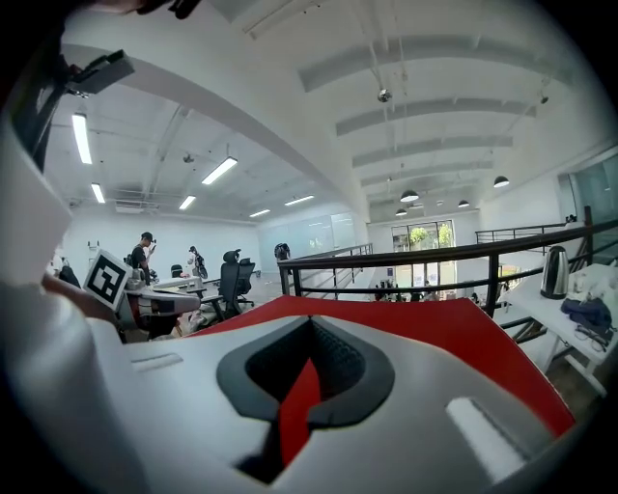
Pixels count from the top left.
Give me the range from the camera to the point at column 398, row 127.
Options: 263 centimeters | 62 centimeters | 127 centimeters
263 centimeters
Need depth of the point at column 284, row 302 from the camera.
Options: 53 centimeters | 94 centimeters
94 centimeters
Which is nearer to the camera, would you say: the point at column 251, row 312 or the point at column 385, row 138?
Options: the point at column 385, row 138 | the point at column 251, row 312
the point at column 251, row 312
Depth estimate for the point at column 216, row 146, please.
Options: 962 centimeters | 145 centimeters | 512 centimeters | 273 centimeters
273 centimeters
What is the depth value of the point at column 405, row 155?
Options: 351 centimeters | 79 centimeters | 167 centimeters
351 centimeters
How far does the camera sit from the point at column 189, row 167?
Options: 638 centimeters | 76 centimeters | 313 centimeters | 154 centimeters
313 centimeters
